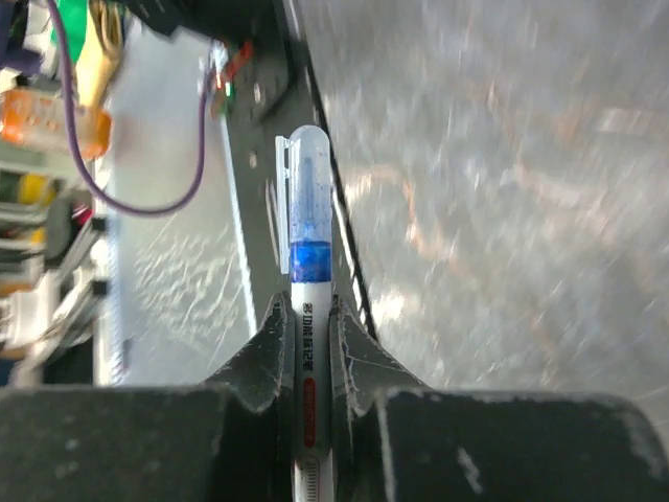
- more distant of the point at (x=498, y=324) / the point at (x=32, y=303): The point at (x=32, y=303)
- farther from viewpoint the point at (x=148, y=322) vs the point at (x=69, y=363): The point at (x=69, y=363)
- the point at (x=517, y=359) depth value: 0.203 metres
